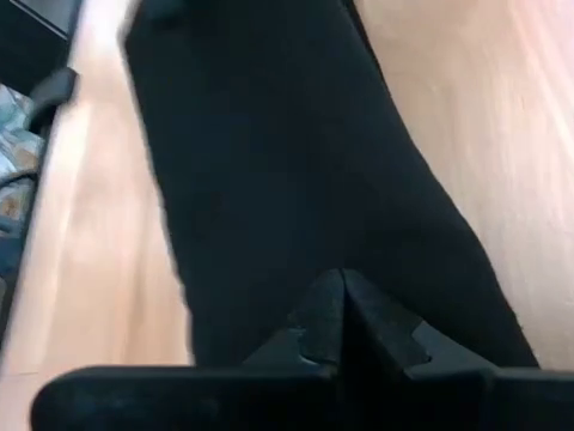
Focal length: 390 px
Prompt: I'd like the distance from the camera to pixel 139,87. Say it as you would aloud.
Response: Two hundred sixteen millimetres

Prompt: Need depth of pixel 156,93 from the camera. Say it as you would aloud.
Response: Two hundred six millimetres

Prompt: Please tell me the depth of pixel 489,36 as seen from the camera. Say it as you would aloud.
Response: One hundred eighteen millimetres

